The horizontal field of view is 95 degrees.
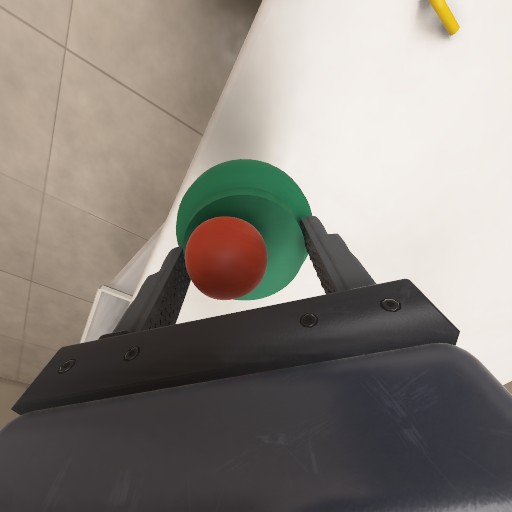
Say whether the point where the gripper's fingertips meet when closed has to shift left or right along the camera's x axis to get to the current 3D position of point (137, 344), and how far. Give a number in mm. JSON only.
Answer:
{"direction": "left", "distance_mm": 27}

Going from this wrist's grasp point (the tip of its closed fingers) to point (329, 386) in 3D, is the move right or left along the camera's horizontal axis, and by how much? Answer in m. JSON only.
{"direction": "right", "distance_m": 0.022}

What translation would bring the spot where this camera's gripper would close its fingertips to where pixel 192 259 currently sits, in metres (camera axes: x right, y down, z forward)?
(-0.022, 0.009, -0.048)

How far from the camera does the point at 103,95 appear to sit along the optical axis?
895 millimetres

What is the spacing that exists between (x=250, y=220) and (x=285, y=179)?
0.04 meters

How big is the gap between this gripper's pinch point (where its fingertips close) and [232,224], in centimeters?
4.5

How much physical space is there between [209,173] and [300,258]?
3.08 inches

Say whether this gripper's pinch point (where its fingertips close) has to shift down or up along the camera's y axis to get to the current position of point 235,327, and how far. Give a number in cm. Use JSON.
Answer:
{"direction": "down", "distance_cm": 2.7}

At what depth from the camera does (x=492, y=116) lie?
10.35 inches

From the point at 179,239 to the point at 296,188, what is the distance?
86 mm

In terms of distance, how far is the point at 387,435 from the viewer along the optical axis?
0.121ft

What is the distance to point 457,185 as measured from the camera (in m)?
0.30

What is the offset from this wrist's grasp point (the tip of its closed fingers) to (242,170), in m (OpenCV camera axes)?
(-0.001, -0.044, -0.017)

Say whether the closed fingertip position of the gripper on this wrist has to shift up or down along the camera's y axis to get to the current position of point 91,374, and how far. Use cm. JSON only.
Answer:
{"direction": "down", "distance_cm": 4.0}

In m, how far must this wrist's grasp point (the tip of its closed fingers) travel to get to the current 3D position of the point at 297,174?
0.18

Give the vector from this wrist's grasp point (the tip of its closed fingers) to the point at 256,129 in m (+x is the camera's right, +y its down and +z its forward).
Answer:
(0.008, -0.137, 0.108)

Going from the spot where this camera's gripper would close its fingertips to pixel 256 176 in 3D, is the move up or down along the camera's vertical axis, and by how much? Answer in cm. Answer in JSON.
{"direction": "up", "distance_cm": 4.0}

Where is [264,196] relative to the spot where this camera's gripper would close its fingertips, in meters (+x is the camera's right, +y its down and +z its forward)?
(0.012, -0.026, -0.027)

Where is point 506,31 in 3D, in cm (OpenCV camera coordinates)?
(24.4, -21.9, 22.6)

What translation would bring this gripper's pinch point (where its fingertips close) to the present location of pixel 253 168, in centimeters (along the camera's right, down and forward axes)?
(0.6, -4.5, -1.6)
